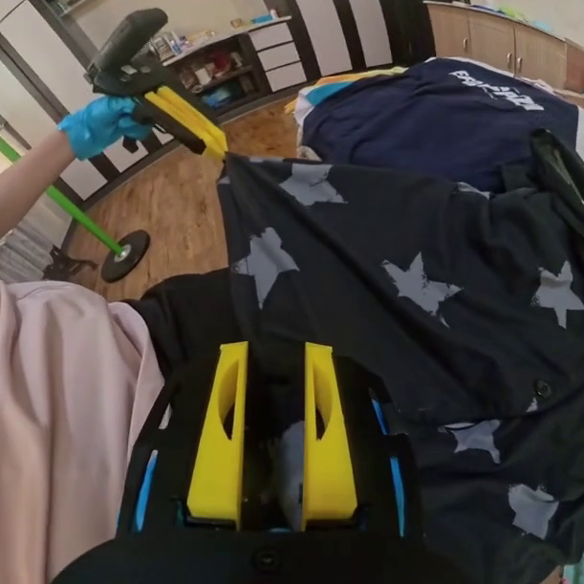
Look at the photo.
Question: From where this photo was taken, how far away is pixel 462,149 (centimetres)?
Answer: 34.1 cm

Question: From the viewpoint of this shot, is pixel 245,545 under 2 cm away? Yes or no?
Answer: no

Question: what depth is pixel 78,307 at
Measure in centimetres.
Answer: 15.9 cm

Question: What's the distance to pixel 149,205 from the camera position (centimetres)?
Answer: 176.7 cm

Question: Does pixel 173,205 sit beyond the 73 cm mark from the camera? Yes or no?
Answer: yes

